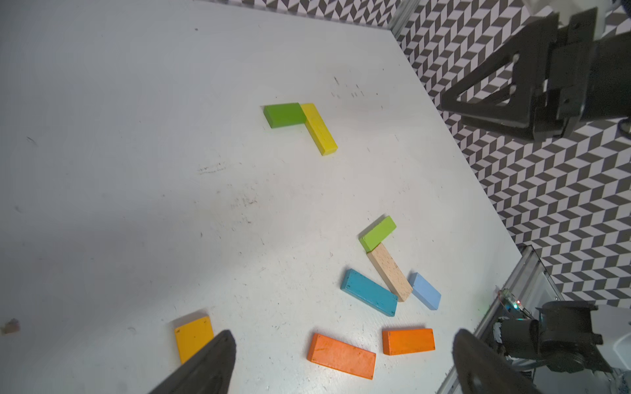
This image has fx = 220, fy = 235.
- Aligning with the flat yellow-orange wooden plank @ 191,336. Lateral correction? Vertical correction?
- left by 138mm, then down by 112mm
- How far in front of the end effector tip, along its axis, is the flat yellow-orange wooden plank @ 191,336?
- 77mm
